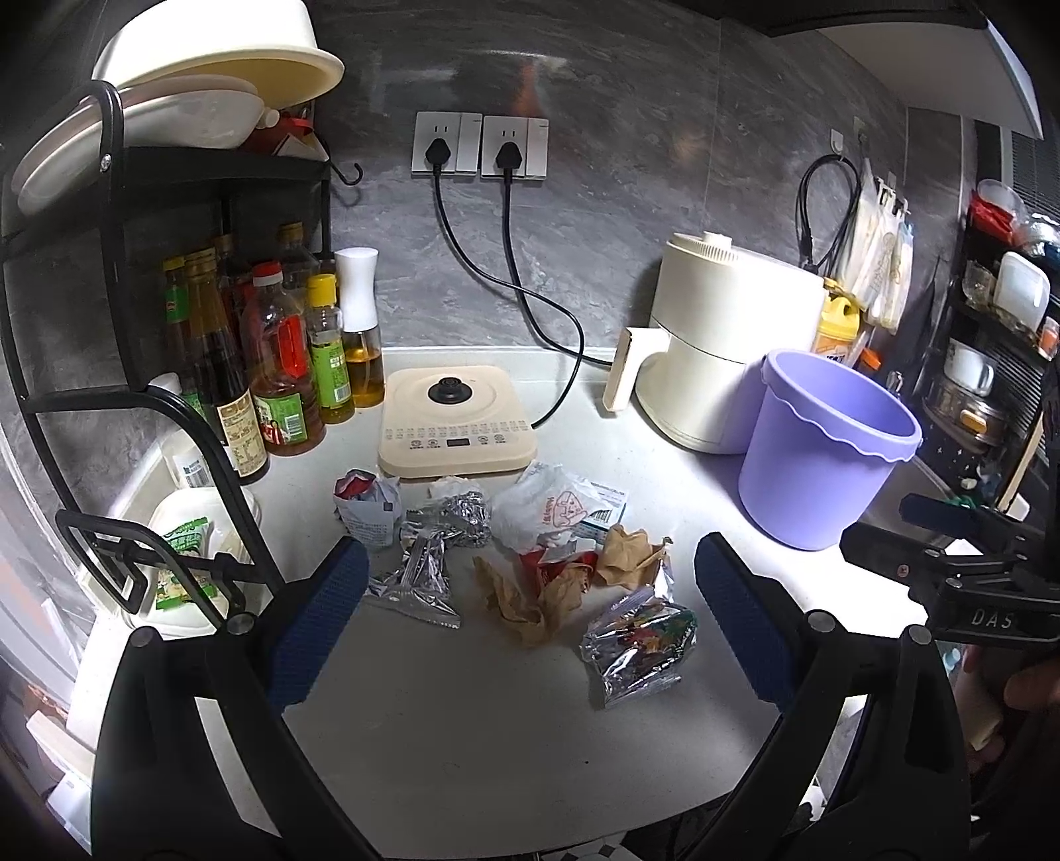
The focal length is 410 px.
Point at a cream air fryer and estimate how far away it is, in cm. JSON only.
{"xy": [727, 306], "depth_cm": 39.5}
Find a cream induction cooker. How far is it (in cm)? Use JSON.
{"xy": [447, 420], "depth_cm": 46.4}
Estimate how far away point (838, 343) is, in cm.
61.4
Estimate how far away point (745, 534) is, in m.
0.377
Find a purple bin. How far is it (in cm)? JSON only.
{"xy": [829, 438], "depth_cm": 27.6}
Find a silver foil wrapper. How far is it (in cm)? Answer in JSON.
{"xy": [638, 644], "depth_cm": 24.4}
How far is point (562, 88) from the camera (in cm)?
40.6
